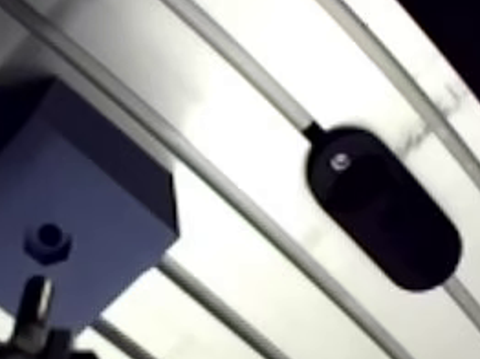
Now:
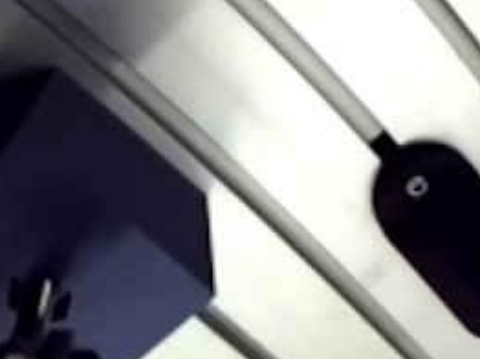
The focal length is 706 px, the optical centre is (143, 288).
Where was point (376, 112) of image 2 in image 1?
[306, 107]
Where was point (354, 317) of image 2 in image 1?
[298, 276]
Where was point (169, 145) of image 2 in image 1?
[143, 136]
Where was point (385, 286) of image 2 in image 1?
[323, 248]
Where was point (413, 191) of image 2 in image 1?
[337, 166]
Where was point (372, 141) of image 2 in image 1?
[305, 130]
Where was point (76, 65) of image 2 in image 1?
[69, 73]
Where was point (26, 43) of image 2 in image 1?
[30, 57]
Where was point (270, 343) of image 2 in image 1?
[229, 299]
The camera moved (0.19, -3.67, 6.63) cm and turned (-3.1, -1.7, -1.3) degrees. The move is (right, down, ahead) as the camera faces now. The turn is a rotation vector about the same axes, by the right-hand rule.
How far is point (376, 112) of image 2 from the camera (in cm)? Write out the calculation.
Same point in image 1: (306, 107)
Lens distortion: too large to triangulate
Estimated depth: about 24.3 cm
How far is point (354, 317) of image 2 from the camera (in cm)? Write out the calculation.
Same point in image 1: (298, 276)
Lens distortion: too large to triangulate
Estimated depth: about 29.1 cm
